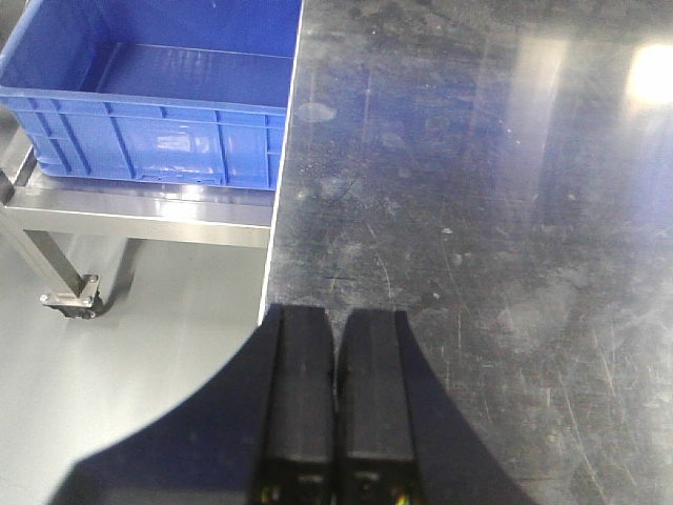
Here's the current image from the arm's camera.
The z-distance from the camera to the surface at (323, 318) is 11.1 cm.
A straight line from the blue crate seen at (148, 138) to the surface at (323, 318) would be 66.1 cm long.
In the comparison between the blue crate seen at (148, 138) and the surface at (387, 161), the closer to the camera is the surface at (387, 161).
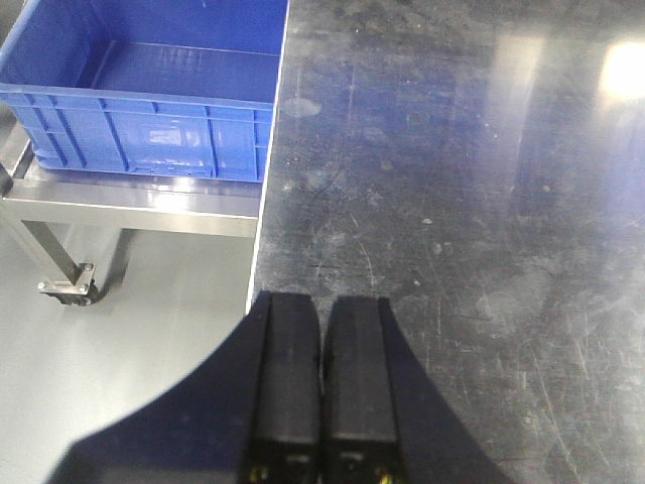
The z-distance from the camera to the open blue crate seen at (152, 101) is 64.5 cm.
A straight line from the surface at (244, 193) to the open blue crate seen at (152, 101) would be 20.4 cm long.
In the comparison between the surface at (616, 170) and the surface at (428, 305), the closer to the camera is the surface at (428, 305).
